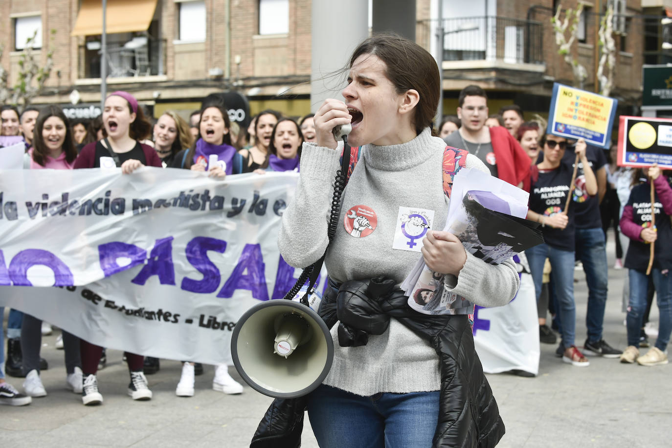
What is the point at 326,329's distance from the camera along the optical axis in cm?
229

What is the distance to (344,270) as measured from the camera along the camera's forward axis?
2416 millimetres

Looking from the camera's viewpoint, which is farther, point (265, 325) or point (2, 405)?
point (2, 405)

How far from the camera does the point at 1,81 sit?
25.6 metres

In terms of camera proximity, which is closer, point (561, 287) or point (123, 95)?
point (123, 95)

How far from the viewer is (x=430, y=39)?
996 inches

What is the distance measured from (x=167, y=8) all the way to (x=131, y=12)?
45.5 inches

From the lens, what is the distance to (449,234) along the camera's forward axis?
2.17m

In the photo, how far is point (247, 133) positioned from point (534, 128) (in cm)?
510

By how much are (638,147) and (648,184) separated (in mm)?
330

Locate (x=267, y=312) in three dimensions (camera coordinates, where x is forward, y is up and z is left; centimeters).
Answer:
(240, -26, 20)

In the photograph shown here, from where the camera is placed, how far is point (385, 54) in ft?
7.81

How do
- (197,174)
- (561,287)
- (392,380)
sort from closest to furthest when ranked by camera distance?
(392,380)
(197,174)
(561,287)

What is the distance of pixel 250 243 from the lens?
586cm

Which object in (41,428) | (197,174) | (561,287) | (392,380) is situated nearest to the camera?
(392,380)

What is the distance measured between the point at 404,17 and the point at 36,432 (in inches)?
149

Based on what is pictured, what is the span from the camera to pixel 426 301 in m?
2.29

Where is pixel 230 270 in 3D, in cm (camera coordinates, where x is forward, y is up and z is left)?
(579, -33, 75)

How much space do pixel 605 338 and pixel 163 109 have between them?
21.6m

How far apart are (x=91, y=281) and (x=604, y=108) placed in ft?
14.6

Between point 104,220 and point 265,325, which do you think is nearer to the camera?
point 265,325

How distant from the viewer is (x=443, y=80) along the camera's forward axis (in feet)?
79.5

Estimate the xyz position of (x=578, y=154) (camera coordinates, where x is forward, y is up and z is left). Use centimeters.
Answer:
(688, 59, -205)
